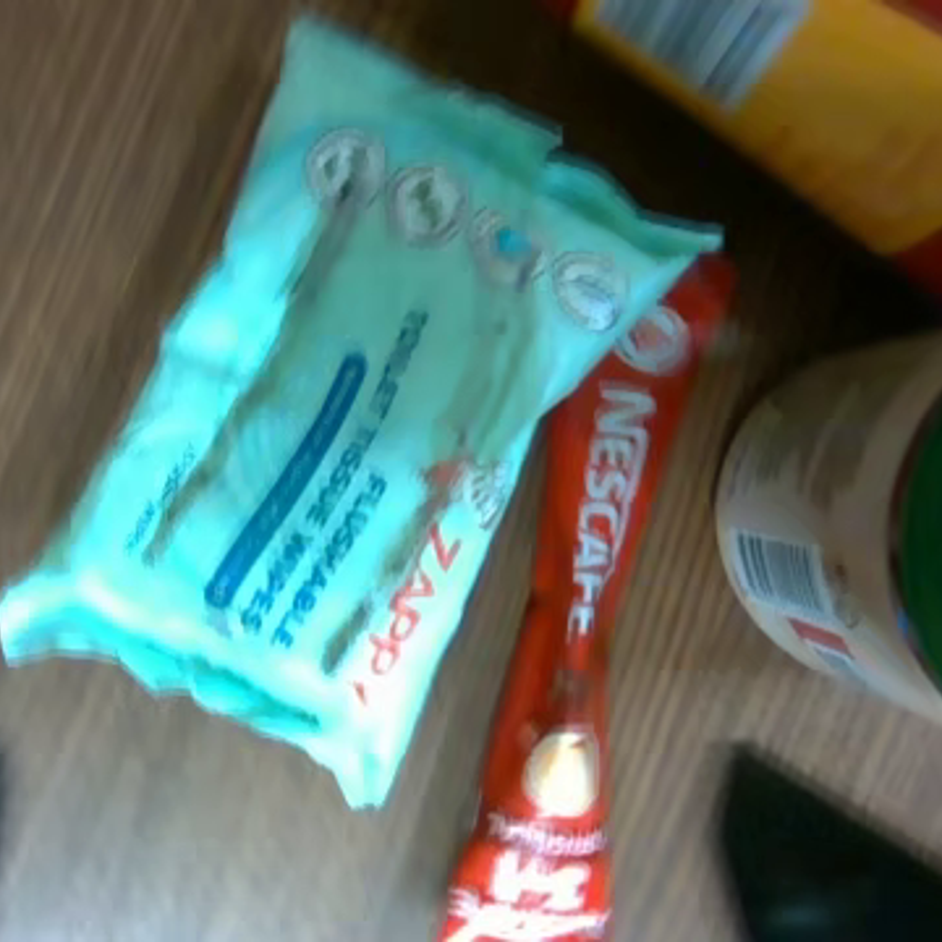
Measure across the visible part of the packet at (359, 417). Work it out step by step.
Physical size ≈ 11.9 cm
Endpoints: (211, 708), (514, 116)
Apparent size = √((514 − 211)² + (708 − 116)²) = 665 px
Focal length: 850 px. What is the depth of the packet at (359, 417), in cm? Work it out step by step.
Distance from the camera = focal length × physical size ÷ apparent size = 850 × 11.9 ÷ 665 = 15.2 cm
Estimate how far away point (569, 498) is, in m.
0.167
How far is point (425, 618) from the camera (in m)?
0.149
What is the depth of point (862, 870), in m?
0.064
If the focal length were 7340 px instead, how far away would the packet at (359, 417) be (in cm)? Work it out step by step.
Distance from the camera = focal length × physical size ÷ apparent size = 7340 × 11.9 ÷ 665 = 131.3 cm
